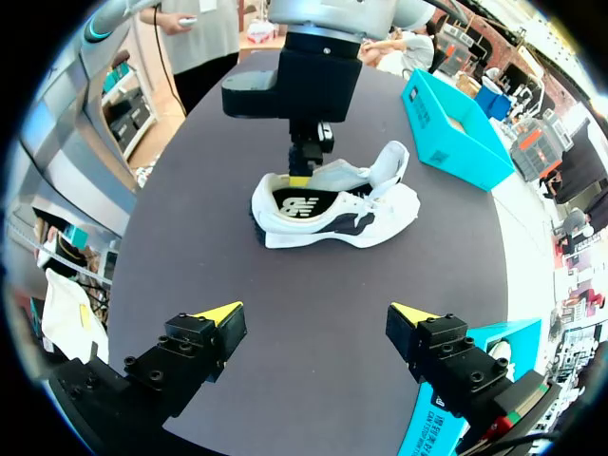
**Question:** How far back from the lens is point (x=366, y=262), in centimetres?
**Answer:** Approx. 33.3 centimetres.

